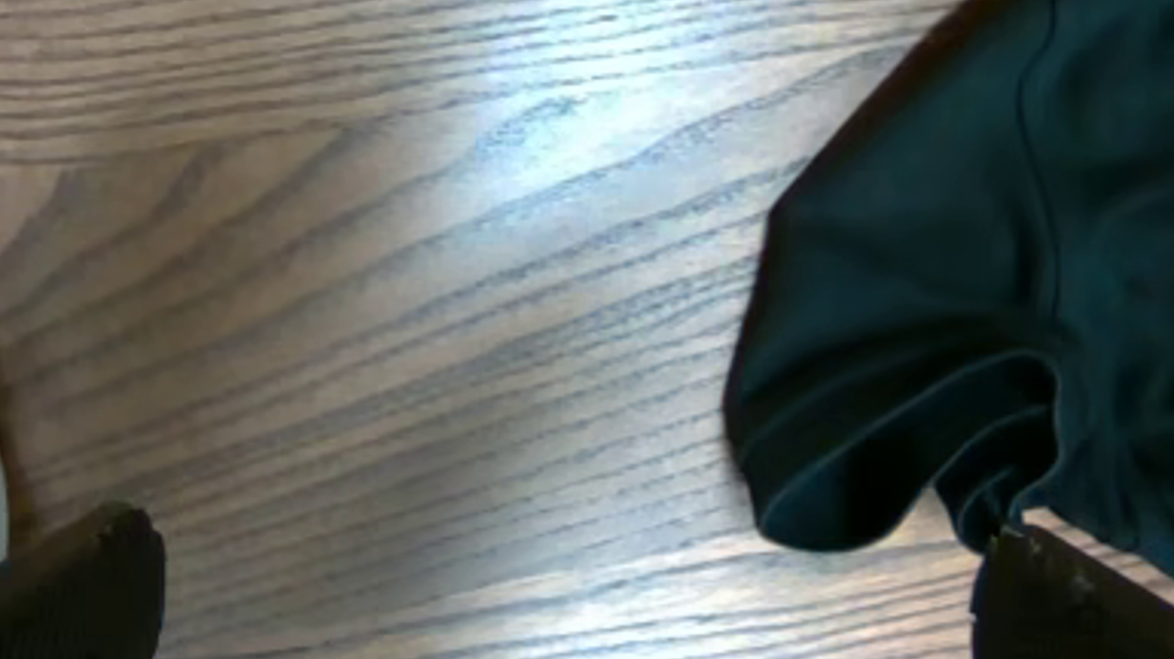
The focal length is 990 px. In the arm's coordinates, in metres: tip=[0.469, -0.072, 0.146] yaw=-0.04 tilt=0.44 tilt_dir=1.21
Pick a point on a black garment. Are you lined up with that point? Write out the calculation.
Black garment: pixel (1154, 300)
Spot straight below the gripper: (483, 320)
Gap right in the picture ≈ 0.180 m
Gap up in the picture ≈ 0.004 m
Picture right, in the arm's axes = (cos(yaw), sin(yaw)) = (cos(-0.04), sin(-0.04)) = (0.999, -0.040)
Picture up, in the arm's axes = (-sin(yaw), cos(yaw)) = (0.040, 0.999)
Move = gap right × picture right + gap up × picture up = 0.180 × (0.999, -0.040) + 0.004 × (0.040, 0.999) = (0.180, -0.003) m
Goal = tip + move = (0.469, -0.072) + (0.180, -0.003) = (0.649, -0.075) m
Distance to move = √(0.180² + (-0.003)²) = 0.180 m
Lined up (within 0.02 m)? 0.180 ≥ 0.02, so no
